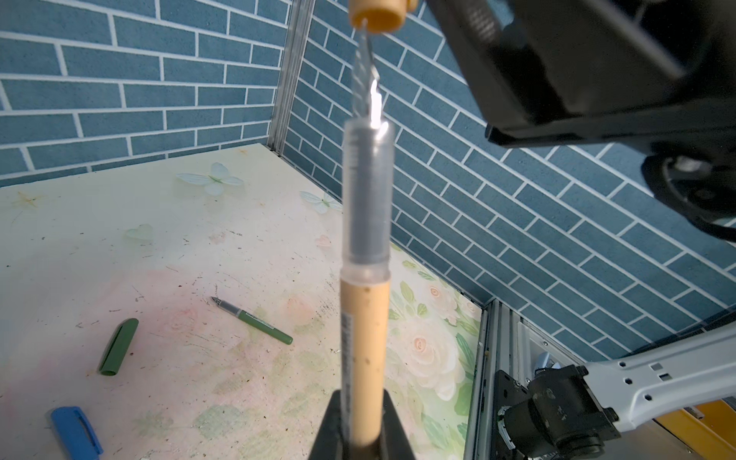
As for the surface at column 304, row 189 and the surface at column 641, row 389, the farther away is the surface at column 304, row 189.
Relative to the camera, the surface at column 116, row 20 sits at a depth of 35 cm.
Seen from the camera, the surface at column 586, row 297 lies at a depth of 56 cm.
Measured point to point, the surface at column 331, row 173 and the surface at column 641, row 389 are 68 cm apart.
